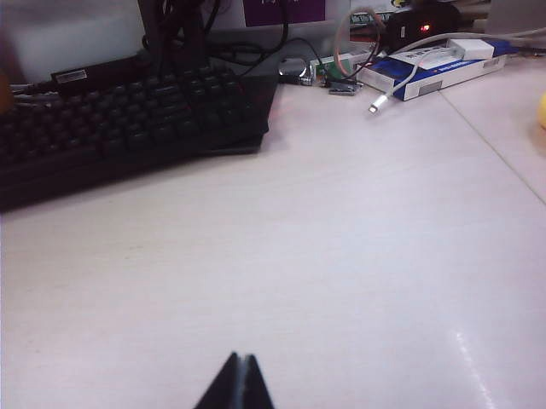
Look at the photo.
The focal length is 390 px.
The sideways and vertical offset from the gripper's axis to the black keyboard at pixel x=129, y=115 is 15.2 cm left and 3.5 cm down.
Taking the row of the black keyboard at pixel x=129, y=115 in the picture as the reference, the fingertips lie below it.
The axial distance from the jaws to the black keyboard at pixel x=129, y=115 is 33.6 cm.
